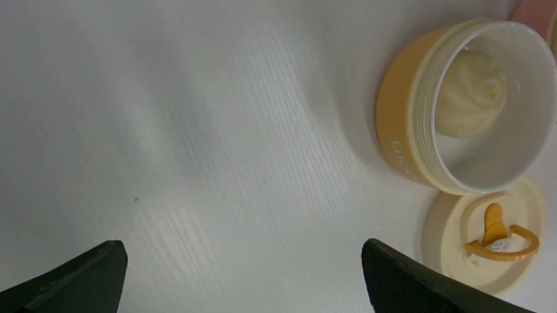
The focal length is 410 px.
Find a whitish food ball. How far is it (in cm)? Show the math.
Location: (473, 91)
Edges: (464, 137), (481, 52)
Span in pixels = √((481 - 464)² + (137 - 52)²) = 87 px
True span ≈ 5.6 cm
Distance = focal length · true span / span in pixels = 410 · 5.6 / 87 = 26.4 cm
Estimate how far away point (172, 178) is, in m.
0.259
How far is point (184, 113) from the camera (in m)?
0.253
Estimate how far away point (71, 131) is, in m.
0.235
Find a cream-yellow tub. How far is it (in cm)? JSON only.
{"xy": [423, 102], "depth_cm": 25.4}
